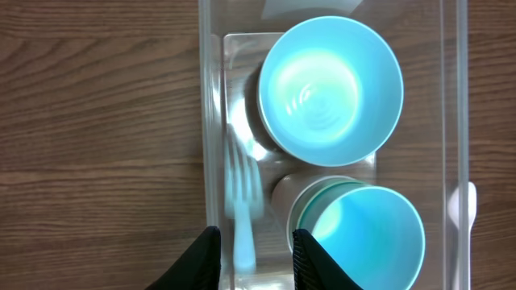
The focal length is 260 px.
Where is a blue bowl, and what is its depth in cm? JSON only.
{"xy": [330, 85], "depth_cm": 25.2}
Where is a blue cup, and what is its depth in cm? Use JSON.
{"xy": [368, 230], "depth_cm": 19.2}
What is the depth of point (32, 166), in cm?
24.6
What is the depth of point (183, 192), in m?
0.263
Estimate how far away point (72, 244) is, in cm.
25.2
